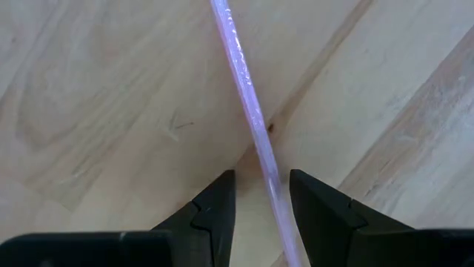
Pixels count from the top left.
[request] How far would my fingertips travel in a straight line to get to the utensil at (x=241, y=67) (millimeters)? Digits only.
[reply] 50
